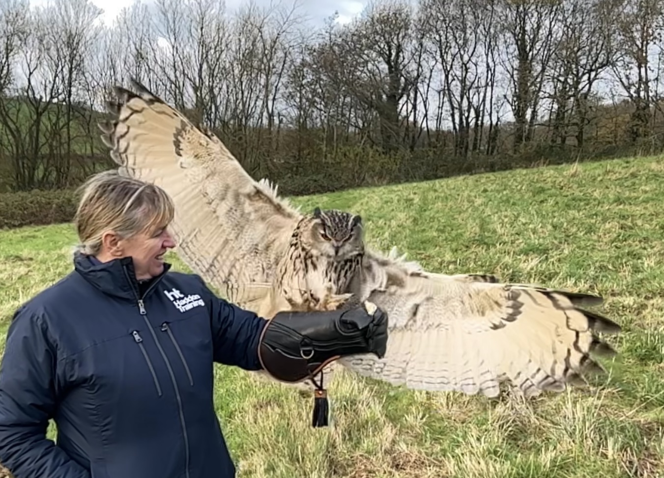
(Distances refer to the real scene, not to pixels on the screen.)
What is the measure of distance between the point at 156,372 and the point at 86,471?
34 cm

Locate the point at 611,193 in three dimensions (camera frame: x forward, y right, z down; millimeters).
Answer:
(12188, 5484, -898)

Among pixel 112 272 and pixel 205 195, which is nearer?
pixel 112 272

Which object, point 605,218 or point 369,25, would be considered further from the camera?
point 369,25

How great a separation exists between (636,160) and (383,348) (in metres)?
15.9

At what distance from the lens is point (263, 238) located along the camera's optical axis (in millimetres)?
3861

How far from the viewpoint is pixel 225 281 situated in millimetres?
3908

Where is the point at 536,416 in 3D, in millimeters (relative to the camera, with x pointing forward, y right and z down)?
(3889, 1285, 1112)

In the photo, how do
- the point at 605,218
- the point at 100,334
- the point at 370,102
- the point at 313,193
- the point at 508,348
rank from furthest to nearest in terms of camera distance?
1. the point at 370,102
2. the point at 313,193
3. the point at 605,218
4. the point at 508,348
5. the point at 100,334

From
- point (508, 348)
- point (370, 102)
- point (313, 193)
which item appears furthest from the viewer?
point (370, 102)

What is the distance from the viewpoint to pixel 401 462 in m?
3.69

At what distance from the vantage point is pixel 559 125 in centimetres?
2795

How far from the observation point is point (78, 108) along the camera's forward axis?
2725 centimetres

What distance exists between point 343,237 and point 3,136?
2748 centimetres

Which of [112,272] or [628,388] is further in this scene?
[628,388]

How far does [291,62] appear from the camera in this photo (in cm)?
2811

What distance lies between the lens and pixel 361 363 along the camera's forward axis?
3.37 m

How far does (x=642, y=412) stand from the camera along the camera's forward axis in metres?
3.91

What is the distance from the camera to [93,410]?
1.76 m

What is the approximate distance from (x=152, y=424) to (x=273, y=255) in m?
2.12

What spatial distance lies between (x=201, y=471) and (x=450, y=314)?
1.74 m

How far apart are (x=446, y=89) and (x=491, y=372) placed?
31.0 metres

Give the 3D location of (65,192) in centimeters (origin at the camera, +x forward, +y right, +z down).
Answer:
(2289, -985, -170)
